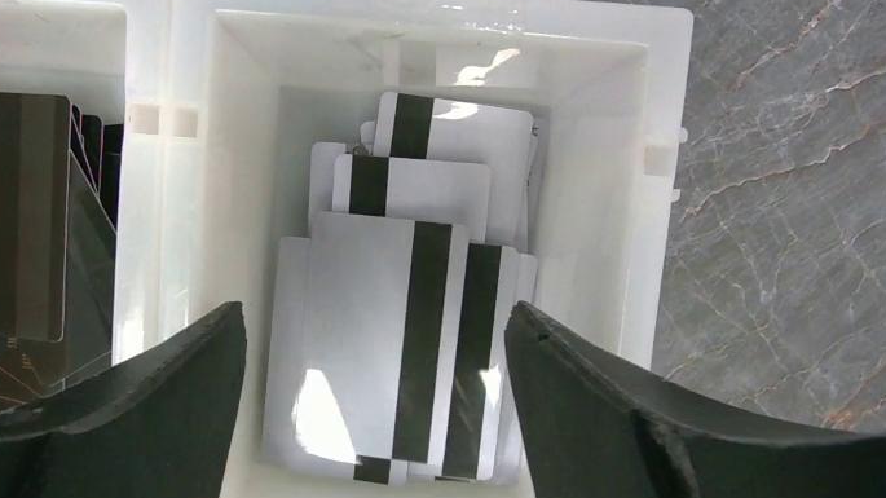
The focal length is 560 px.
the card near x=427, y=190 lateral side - Right
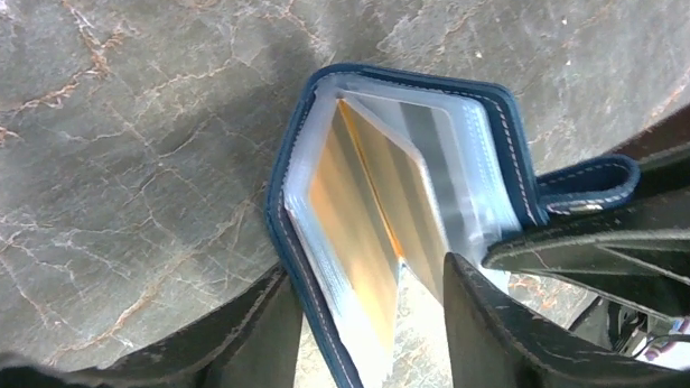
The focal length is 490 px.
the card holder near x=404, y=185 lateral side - Right
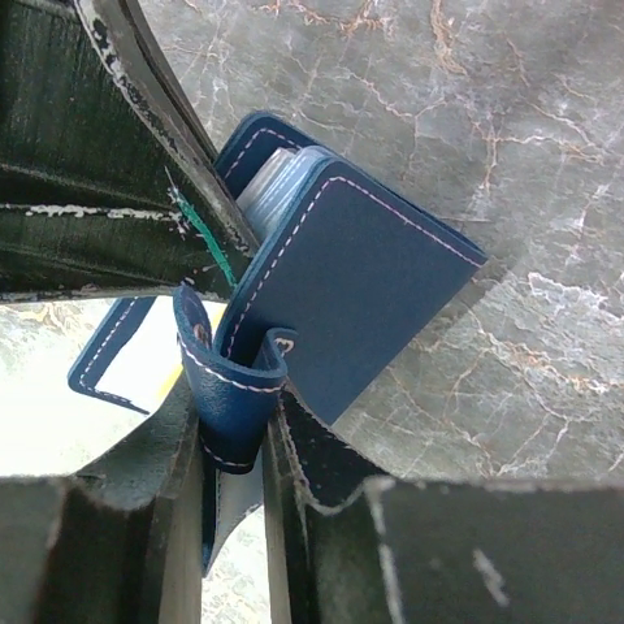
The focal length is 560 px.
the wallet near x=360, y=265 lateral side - Right
